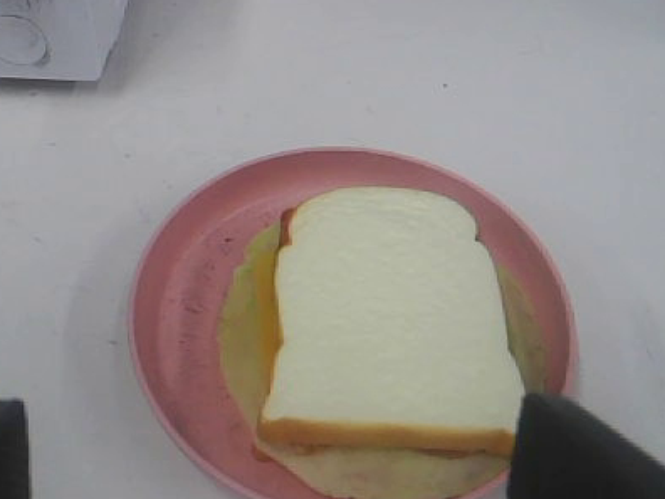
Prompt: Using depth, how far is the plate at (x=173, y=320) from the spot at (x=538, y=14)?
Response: ~36.0 cm

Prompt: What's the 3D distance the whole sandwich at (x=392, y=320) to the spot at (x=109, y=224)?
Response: ~18.1 cm

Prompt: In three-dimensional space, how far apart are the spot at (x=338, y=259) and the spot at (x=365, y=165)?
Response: ~9.6 cm

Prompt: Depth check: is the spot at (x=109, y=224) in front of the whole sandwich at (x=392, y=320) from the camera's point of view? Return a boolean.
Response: False

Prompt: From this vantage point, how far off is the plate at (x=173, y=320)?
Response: ~41.2 cm

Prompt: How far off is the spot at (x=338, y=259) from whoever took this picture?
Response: ~38.5 cm

